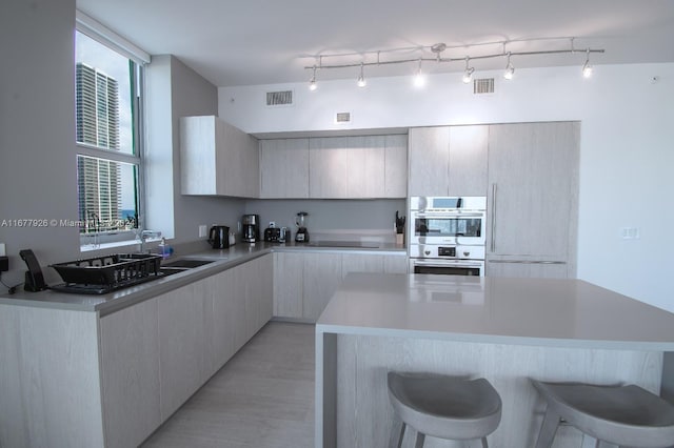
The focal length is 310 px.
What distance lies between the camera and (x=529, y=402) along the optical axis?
1406 mm

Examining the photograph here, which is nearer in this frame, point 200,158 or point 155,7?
point 155,7

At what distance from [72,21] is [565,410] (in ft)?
10.3

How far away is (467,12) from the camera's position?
2168 millimetres

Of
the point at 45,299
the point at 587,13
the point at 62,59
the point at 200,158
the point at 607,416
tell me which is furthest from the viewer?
the point at 200,158

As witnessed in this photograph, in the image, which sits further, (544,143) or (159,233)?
(544,143)

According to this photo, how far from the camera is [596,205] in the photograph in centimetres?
304

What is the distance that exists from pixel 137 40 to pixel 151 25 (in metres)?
0.29

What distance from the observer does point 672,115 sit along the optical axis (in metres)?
2.96

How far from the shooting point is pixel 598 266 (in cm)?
308

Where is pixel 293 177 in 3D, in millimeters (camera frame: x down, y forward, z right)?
(-566, 3754, -527)

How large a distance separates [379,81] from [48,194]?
2.89 meters

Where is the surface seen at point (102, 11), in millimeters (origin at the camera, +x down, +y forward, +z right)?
(-1452, 2117, -1595)

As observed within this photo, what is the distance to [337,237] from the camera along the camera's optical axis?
399 centimetres

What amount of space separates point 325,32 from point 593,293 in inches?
97.9

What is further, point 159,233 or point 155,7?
point 159,233

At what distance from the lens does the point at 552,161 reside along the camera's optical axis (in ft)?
10.0

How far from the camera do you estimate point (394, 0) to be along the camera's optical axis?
2051mm

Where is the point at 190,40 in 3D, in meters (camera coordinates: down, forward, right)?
(-1.49, 2.52, -1.19)

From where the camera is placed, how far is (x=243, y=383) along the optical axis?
2359 mm

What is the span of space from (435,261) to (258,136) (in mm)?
2462

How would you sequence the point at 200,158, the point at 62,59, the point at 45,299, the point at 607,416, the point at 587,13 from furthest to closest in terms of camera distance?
the point at 200,158 > the point at 587,13 > the point at 62,59 > the point at 45,299 > the point at 607,416

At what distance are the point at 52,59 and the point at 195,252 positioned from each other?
1.74 metres
